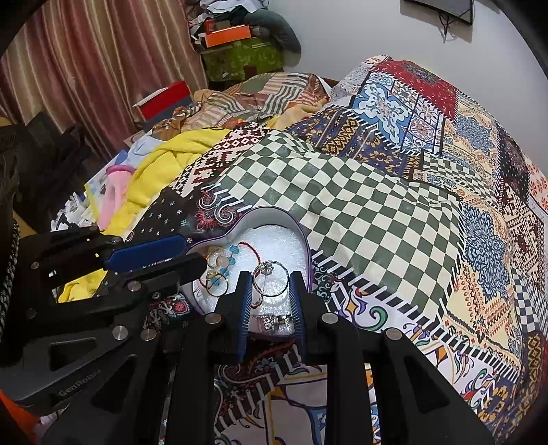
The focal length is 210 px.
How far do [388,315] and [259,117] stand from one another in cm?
68.8

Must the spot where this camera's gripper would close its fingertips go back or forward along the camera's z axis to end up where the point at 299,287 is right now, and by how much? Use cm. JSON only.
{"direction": "back", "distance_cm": 2.7}

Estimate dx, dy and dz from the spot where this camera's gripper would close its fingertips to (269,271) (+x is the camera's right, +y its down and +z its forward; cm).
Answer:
(0.1, -0.4, 2.1)

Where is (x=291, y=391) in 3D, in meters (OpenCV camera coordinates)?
(0.018, 0.117, 0.115)

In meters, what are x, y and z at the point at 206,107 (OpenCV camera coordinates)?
(-0.223, -0.434, 0.662)

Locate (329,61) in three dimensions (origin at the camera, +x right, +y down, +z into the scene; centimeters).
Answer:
(42.4, -111.3, 105.7)

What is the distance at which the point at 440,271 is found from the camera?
124 mm

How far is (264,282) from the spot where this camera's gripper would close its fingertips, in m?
0.018

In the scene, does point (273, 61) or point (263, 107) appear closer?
point (263, 107)

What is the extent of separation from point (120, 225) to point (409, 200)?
17.19 inches

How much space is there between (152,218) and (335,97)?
450 millimetres

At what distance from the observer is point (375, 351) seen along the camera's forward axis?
0.060m

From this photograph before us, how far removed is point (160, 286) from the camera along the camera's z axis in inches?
3.67

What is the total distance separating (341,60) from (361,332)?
1527 mm

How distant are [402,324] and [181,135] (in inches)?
16.09

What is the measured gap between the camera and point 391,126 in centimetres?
32.3

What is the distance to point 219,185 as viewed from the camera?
0.679ft

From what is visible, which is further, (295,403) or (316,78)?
(316,78)

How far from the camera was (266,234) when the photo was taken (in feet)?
0.555

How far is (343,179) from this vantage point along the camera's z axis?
0.203 m

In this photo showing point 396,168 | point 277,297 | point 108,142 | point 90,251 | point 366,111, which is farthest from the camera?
point 108,142

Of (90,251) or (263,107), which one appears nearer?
(90,251)

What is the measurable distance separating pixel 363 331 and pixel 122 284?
112 millimetres

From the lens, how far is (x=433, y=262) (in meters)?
0.129

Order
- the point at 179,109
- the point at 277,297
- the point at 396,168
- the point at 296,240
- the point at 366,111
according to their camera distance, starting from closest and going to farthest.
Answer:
the point at 277,297 → the point at 296,240 → the point at 396,168 → the point at 366,111 → the point at 179,109

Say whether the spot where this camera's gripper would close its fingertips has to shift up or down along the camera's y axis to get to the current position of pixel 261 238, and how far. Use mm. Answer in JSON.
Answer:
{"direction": "up", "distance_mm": 27}

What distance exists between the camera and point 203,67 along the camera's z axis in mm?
1218
